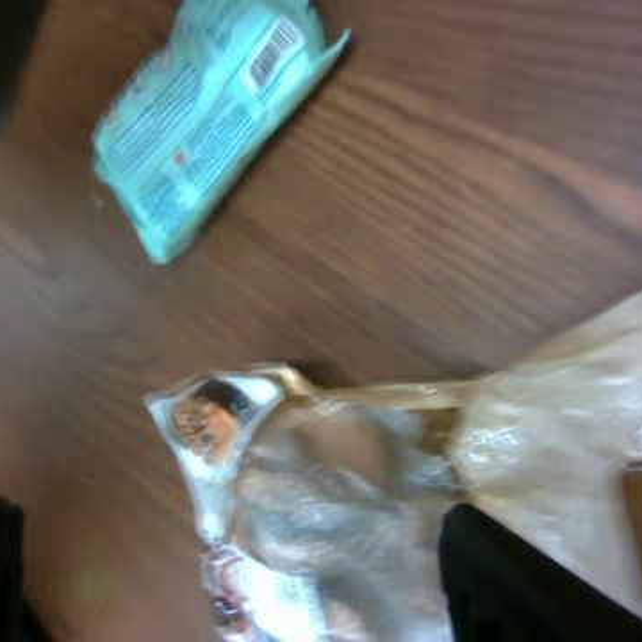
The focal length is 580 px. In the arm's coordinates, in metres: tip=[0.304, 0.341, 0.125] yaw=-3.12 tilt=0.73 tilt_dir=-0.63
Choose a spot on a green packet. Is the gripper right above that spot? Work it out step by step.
Green packet: at (209, 97)
Spot straight below the gripper: (445, 427)
Gap right in the picture ≈ -0.104 m
Gap up in the picture ≈ 0.128 m
Picture right, in the arm's axes = (cos(yaw), sin(yaw)) = (cos(-3.12), sin(-3.12)) = (-1.000, -0.022)
Picture up, in the arm's axes = (-sin(yaw), cos(yaw)) = (0.022, -1.000)
Move = gap right × picture right + gap up × picture up = -0.104 × (-1.000, -0.022) + 0.128 × (0.022, -1.000) = (0.107, -0.126) m
New position = tip + move = (0.304, 0.341) + (0.107, -0.126) = (0.411, 0.215) m
Length of the move = √(0.107² + (-0.126)²) = 0.165 m
Lined up (within 0.02 m)? 0.165 ≥ 0.02, so no
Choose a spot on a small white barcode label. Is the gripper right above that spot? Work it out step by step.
Small white barcode label: at (284, 41)
Spot straight below the gripper: (445, 427)
Gap right in the picture ≈ -0.066 m
Gap up in the picture ≈ 0.141 m
Picture right, in the arm's axes = (cos(yaw), sin(yaw)) = (cos(-3.12), sin(-3.12)) = (-1.000, -0.022)
Picture up, in the arm's axes = (-sin(yaw), cos(yaw)) = (0.022, -1.000)
Move = gap right × picture right + gap up × picture up = -0.066 × (-1.000, -0.022) + 0.141 × (0.022, -1.000) = (0.069, -0.140) m
New position = tip + move = (0.304, 0.341) + (0.069, -0.140) = (0.373, 0.201) m
Length of the move = √(0.069² + (-0.140)²) = 0.156 m
Lined up (within 0.02 m)? 0.156 ≥ 0.02, so no
